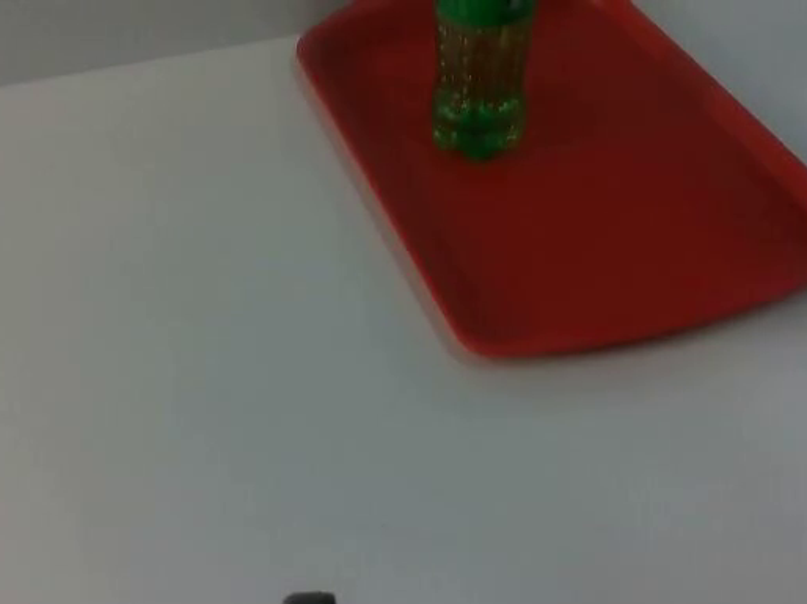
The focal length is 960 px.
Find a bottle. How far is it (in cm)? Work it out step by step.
Location: (484, 35)
Edges: (437, 78), (522, 80)
Span in the image = sqrt((522 - 437)^2 + (80 - 78)^2) = 85 px
Real span: about 5.2 cm
Distance from the camera = focal length * real span / span in the image = 960 * 5.2 / 85 = 58.7 cm
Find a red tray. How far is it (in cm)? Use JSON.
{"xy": [647, 212], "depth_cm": 59.1}
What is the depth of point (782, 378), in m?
0.510
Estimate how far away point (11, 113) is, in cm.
67.5
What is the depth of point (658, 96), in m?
0.669
